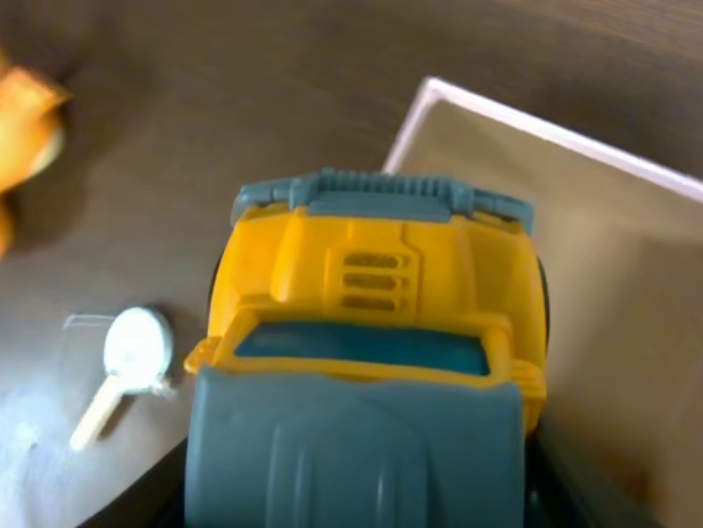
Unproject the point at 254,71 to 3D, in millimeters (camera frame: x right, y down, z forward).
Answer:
(-63, -125, 308)

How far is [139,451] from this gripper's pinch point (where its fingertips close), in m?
0.28

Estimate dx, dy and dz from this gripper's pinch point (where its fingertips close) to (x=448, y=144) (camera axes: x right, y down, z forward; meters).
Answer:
(0.043, -0.088, 0.119)

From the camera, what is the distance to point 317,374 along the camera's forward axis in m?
0.06

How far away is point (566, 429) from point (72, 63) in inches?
15.76

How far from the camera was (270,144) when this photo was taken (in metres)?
0.30

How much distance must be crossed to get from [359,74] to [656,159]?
7.08 inches

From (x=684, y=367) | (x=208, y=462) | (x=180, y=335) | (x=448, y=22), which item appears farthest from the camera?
(x=180, y=335)

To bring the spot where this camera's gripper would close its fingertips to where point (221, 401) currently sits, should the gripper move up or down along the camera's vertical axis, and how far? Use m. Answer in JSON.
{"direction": "up", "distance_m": 0.016}

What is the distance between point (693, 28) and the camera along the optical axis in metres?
0.26

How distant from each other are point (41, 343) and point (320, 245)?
1.101 feet

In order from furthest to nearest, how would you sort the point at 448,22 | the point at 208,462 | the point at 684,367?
the point at 448,22
the point at 684,367
the point at 208,462

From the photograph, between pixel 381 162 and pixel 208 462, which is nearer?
pixel 208 462

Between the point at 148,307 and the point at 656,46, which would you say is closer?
the point at 656,46

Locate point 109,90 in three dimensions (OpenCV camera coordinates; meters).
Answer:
(-0.167, -0.120, 0.326)

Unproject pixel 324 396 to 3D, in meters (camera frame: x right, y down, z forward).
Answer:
(-0.004, 0.018, 0.063)

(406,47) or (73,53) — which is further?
(73,53)

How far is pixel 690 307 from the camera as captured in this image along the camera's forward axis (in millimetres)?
258

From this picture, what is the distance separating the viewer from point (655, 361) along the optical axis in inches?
10.29

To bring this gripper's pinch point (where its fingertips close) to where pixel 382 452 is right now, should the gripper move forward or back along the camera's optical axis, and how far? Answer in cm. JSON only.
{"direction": "back", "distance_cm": 3.4}

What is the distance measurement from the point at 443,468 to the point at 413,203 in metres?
0.04

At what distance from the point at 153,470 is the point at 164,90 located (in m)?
0.30

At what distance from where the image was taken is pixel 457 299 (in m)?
0.07

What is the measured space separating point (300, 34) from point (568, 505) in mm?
306

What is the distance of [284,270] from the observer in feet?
0.24

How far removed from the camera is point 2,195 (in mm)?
312

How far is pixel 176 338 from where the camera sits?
31.2 cm
